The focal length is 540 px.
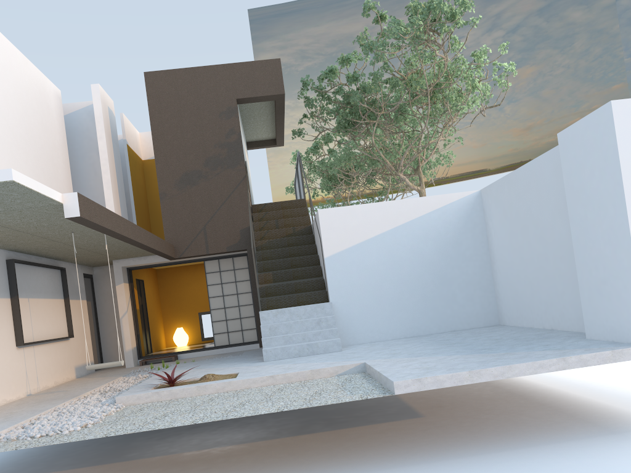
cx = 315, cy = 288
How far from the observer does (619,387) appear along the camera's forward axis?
6688mm

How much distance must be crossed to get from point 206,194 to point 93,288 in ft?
10.8

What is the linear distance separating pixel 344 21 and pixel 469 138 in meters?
7.37

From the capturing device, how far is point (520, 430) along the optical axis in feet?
17.8

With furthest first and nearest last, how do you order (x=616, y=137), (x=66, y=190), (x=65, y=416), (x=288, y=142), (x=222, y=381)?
(x=288, y=142) → (x=66, y=190) → (x=222, y=381) → (x=65, y=416) → (x=616, y=137)

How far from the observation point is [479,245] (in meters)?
8.96

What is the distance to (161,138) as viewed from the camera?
35.4 ft

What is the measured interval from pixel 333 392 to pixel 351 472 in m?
0.78

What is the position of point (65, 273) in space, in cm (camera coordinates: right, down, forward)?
(-454, -27, 989)

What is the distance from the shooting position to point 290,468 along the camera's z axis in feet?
16.9

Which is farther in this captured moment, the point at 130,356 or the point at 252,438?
the point at 130,356

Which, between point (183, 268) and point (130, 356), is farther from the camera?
point (183, 268)

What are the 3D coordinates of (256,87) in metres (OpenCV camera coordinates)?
(-1.20, -4.03, 10.95)

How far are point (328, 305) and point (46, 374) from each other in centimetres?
470

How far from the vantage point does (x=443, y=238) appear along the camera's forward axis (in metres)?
8.92

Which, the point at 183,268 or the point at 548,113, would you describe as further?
the point at 548,113

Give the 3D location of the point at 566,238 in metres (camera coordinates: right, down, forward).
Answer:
(3.02, -0.59, 6.55)

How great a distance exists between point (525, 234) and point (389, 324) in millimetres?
2506

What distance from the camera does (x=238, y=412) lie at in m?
4.86

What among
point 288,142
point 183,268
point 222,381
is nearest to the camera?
point 222,381

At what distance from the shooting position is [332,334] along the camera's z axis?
26.9ft

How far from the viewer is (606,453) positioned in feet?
14.5

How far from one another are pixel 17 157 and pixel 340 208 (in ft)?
17.3
